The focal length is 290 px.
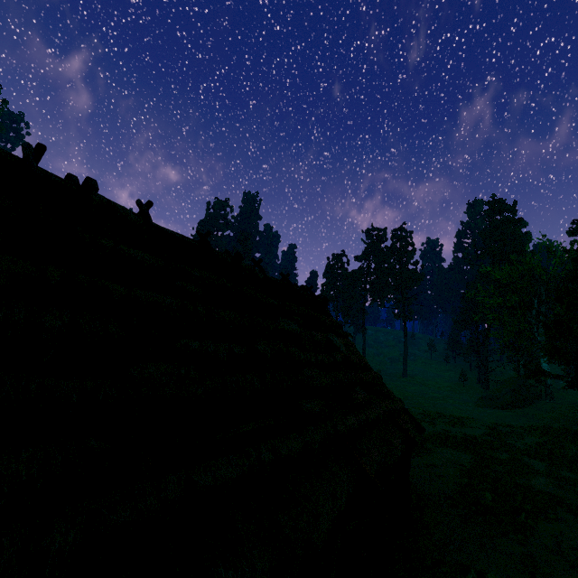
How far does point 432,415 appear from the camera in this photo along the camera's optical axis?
98.0 feet

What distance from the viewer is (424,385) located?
6000cm

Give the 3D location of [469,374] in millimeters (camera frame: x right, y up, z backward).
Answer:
(45238, -21429, -72562)

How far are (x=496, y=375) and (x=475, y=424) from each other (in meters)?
55.8

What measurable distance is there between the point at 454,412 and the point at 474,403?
36.0 ft

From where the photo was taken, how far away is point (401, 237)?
71.4 meters

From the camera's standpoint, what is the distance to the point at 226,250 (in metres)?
8.61

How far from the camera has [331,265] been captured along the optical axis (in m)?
76.6

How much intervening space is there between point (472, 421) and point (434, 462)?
20.7 metres

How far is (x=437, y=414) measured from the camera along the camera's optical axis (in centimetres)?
3125

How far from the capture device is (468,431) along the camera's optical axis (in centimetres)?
2473

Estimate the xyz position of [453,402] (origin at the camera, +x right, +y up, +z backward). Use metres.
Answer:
(23.94, -16.46, -41.97)

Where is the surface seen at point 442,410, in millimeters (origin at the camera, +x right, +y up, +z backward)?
(18931, -14934, -35531)

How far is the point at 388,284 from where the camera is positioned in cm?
6869

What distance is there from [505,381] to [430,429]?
28.6m

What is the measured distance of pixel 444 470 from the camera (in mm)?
12930
